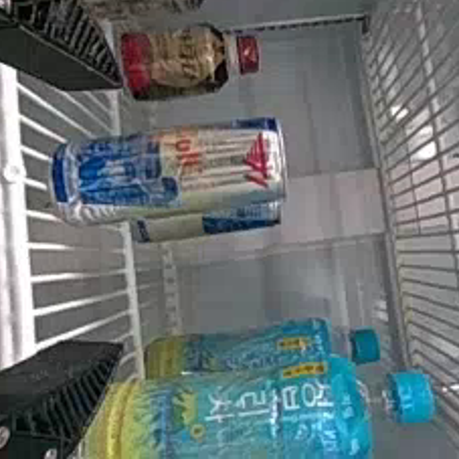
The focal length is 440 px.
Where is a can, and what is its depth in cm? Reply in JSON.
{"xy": [187, 170], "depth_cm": 24.6}
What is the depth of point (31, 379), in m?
0.132
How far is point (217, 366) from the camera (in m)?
0.366
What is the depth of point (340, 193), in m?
0.553
